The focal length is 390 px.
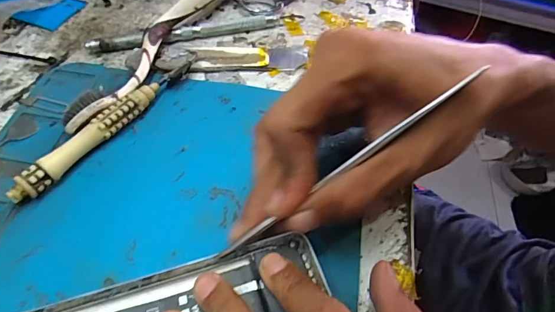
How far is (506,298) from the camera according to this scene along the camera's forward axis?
0.388 m

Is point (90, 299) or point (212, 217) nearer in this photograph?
point (90, 299)

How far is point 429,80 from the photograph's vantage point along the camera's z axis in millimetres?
154

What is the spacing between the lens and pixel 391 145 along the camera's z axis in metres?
0.156

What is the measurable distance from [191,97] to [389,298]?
157 mm

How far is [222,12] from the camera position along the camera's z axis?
29.0 centimetres

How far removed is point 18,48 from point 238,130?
0.165 meters

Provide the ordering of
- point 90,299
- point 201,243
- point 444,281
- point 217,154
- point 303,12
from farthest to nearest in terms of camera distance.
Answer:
point 444,281
point 303,12
point 217,154
point 201,243
point 90,299

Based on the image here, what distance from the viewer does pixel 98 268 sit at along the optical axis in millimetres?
170

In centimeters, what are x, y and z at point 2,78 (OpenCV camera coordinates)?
(-17.2, -4.9, 24.0)

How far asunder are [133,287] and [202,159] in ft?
0.242

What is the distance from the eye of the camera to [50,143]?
8.31 inches

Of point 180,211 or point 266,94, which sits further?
point 266,94

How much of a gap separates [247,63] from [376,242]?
0.138 m

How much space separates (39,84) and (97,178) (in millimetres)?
88

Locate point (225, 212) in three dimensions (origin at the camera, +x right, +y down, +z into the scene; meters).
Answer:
(-0.026, 0.028, 0.190)

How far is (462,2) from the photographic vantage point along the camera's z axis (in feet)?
3.313

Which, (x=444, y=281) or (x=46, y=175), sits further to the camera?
(x=444, y=281)

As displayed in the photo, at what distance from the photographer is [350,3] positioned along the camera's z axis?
305 millimetres

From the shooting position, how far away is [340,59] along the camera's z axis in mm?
145

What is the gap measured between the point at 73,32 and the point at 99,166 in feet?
0.416

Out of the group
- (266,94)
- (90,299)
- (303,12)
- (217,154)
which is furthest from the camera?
(303,12)

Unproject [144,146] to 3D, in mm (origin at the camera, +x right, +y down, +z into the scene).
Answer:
(-72, -5, 211)
